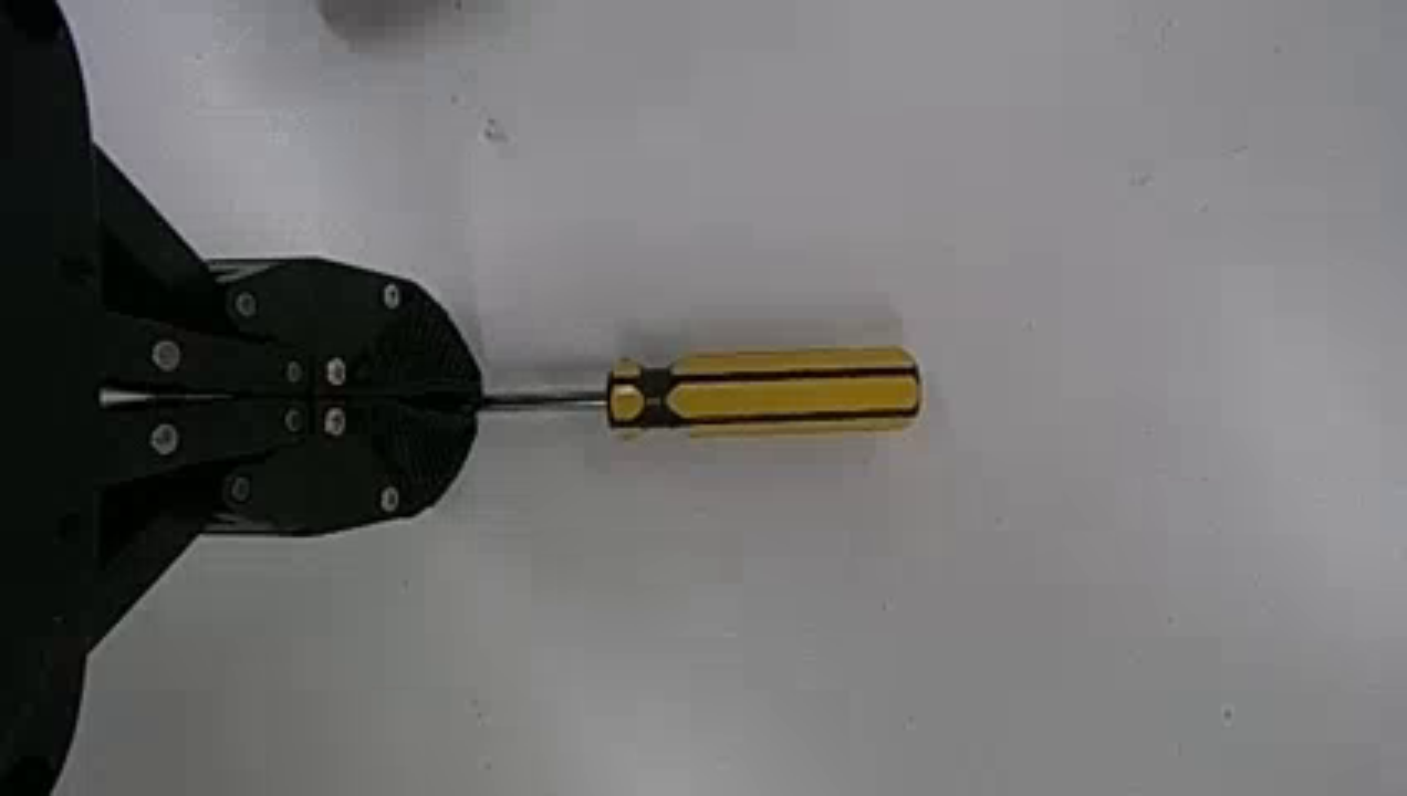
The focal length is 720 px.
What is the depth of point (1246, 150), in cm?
19.7
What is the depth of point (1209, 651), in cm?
20.4
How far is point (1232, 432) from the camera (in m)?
0.201
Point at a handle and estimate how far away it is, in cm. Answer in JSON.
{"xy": [781, 393], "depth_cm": 17.1}
